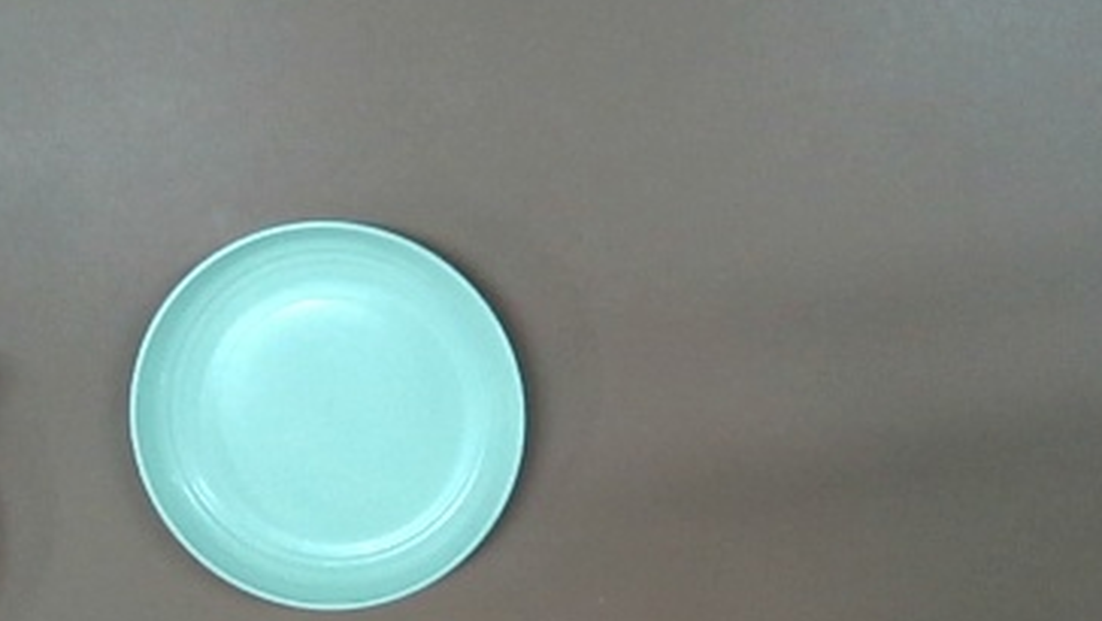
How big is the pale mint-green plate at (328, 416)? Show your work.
Actual size ~ 19.7 cm
Edges: (131, 415), (522, 415)
Apparent size = 522 - 131 = 391 px
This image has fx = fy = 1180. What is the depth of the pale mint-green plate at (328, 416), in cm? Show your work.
Depth = focal length * actual size / apparent size = 1180 * 19.7 / 391 = 59.5 cm
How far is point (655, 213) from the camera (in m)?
0.592
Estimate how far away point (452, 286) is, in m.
0.581
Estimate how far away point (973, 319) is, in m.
0.605
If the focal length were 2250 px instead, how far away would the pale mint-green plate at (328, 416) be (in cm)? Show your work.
Depth = focal length * actual size / apparent size = 2250 * 19.7 / 391 = 113.4 cm
